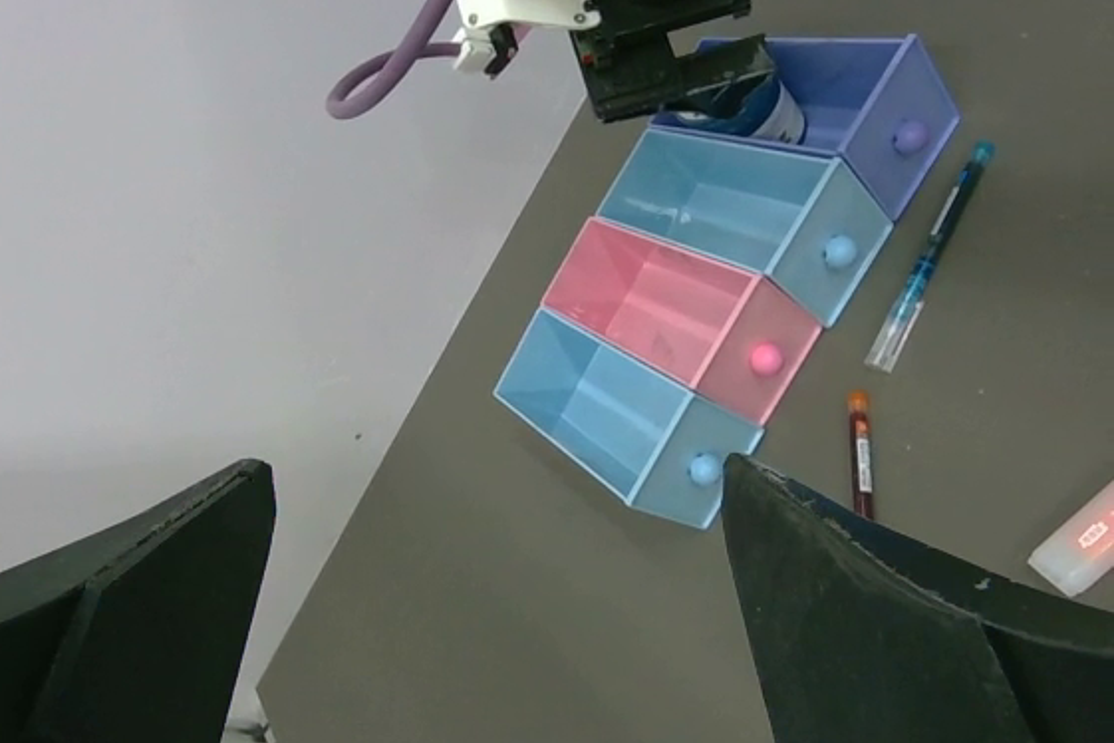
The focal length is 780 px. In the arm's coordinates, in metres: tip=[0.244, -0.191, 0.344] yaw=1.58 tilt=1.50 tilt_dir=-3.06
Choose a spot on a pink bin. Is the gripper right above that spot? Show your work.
Pink bin: pixel (701, 318)
Where the gripper would land: (1035, 715)
Error right in the image ≈ -0.108 m
Error up in the image ≈ 0.266 m
Image right, in the arm's axes = (cos(yaw), sin(yaw)) = (cos(1.58), sin(1.58)) = (-0.009, 1.000)
Image up, in the arm's axes = (-sin(yaw), cos(yaw)) = (-1.000, -0.009)
Move = error right * image right + error up * image up = -0.108 * (-0.009, 1.000) + 0.266 * (-1.000, -0.009) = (-0.265, -0.110) m
Goal = tip + move = (0.244, -0.191) + (-0.265, -0.110) = (-0.021, -0.301) m
Distance to move = sqrt((-0.265)^2 + (-0.110)^2) = 0.287 m
Lined up (within 0.02 m)? 0.287 >= 0.02, so no
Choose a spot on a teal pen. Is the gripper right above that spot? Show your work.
Teal pen: pixel (890, 338)
Where the gripper would land: (1035, 715)
Error right in the image ≈ 0.000 m
Error up in the image ≈ 0.194 m
Image right, in the arm's axes = (cos(yaw), sin(yaw)) = (cos(1.58), sin(1.58)) = (-0.009, 1.000)
Image up, in the arm's axes = (-sin(yaw), cos(yaw)) = (-1.000, -0.009)
Move = error right * image right + error up * image up = 0.000 * (-0.009, 1.000) + 0.194 * (-1.000, -0.009) = (-0.194, -0.002) m
Goal = tip + move = (0.244, -0.191) + (-0.194, -0.002) = (0.050, -0.193) m
Distance to move = sqrt((-0.194)^2 + (-0.002)^2) = 0.194 m
Lined up (within 0.02 m)? 0.194 >= 0.02, so no
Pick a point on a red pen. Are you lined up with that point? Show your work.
Red pen: pixel (860, 428)
Where the gripper would land: (1035, 715)
Error right in the image ≈ -0.031 m
Error up in the image ≈ 0.149 m
Image right, in the arm's axes = (cos(yaw), sin(yaw)) = (cos(1.58), sin(1.58)) = (-0.009, 1.000)
Image up, in the arm's axes = (-sin(yaw), cos(yaw)) = (-1.000, -0.009)
Move = error right * image right + error up * image up = -0.031 * (-0.009, 1.000) + 0.149 * (-1.000, -0.009) = (-0.149, -0.032) m
Goal = tip + move = (0.244, -0.191) + (-0.149, -0.032) = (0.095, -0.223) m
Distance to move = sqrt((-0.149)^2 + (-0.032)^2) = 0.152 m
Lined up (within 0.02 m)? 0.152 >= 0.02, so no
